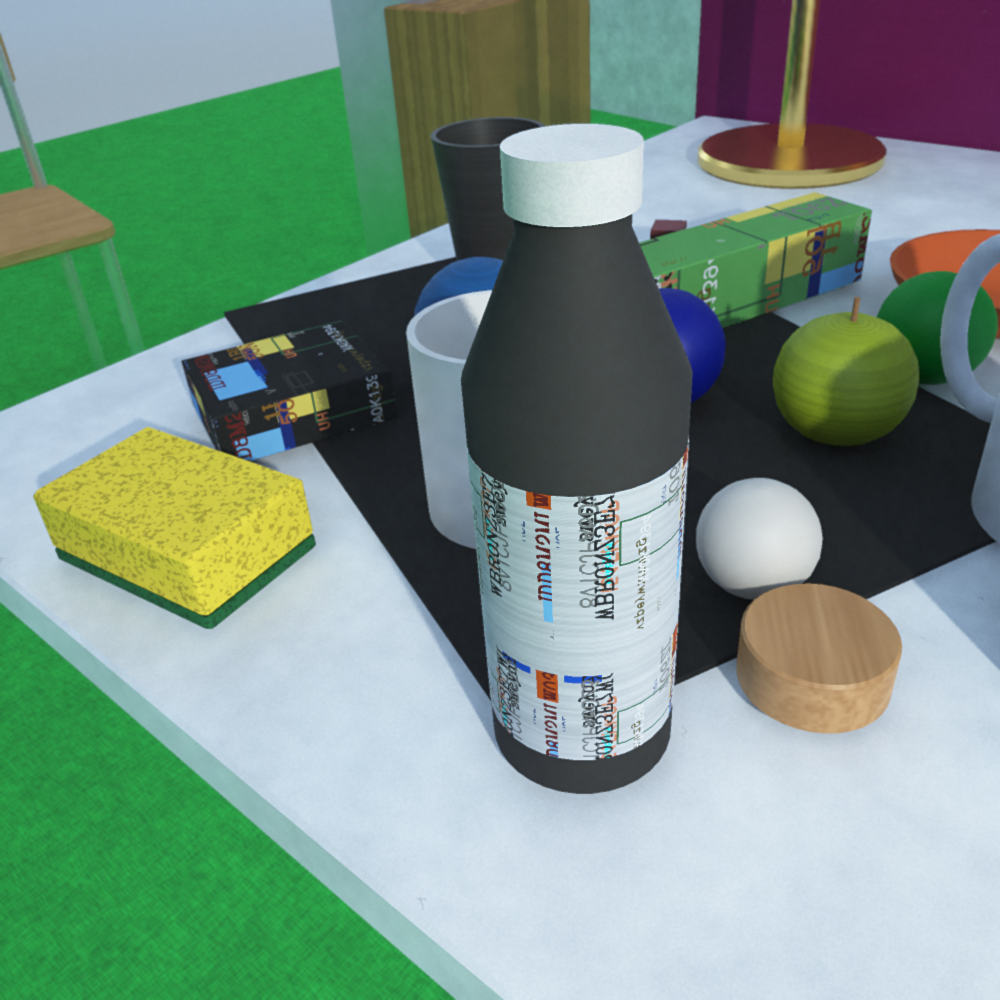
What's the distance to the bottle located at (578, 468) from the camera position, in m? Answer in JSON.
=> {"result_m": 0.213}
Give me the depth of the ball located at (758, 537). (in m) Answer in JSON.
=> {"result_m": 0.315}
I want the one farther from the camera, the spot at (964, 219) or the box located at (289, 390). Answer in JSON.
=> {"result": "spot at (964, 219)"}
Depth of the spot at (187, 476) from the viewer, in m? Answer in JSON.
=> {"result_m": 0.376}
The spot at (740, 265) closer than the sponge located at (178, 524)? Answer in JSON.
=> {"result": false}
depth of the spot at (341, 260)
(in m) Answer in JSON.
=> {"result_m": 2.915}
